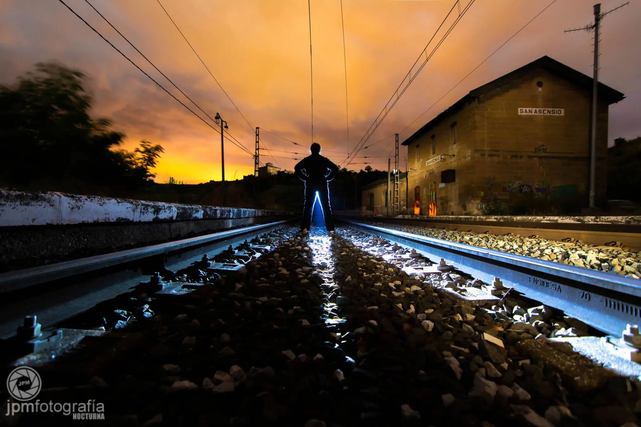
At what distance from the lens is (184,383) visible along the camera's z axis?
46.9 inches

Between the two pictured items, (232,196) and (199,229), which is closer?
(199,229)

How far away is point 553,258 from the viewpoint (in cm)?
418

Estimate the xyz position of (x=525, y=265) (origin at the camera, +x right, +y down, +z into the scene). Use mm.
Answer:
(1794, 458, 2553)

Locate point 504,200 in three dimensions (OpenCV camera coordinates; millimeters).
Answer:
(13760, -960, 21781)

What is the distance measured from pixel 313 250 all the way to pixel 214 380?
4.04 meters

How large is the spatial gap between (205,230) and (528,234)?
837 centimetres

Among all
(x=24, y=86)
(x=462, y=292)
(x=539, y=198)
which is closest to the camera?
(x=462, y=292)

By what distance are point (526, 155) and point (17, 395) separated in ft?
87.9

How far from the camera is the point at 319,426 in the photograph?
100 cm

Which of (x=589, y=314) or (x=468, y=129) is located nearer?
(x=589, y=314)

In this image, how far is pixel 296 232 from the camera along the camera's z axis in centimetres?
944

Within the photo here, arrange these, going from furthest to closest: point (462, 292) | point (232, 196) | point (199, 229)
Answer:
point (232, 196)
point (199, 229)
point (462, 292)

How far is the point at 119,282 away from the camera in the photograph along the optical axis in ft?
7.97

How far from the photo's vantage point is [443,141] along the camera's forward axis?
2730 cm

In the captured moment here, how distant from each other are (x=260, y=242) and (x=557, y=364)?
547 centimetres

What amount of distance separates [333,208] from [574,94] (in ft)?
195

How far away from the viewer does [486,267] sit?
10.5 ft

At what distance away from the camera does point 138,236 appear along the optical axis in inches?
165

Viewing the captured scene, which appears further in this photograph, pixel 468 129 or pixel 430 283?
pixel 468 129

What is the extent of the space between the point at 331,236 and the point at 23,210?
642cm

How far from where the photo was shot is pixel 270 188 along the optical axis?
77750 millimetres

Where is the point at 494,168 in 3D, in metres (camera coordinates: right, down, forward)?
(13.08, -3.36, 21.86)
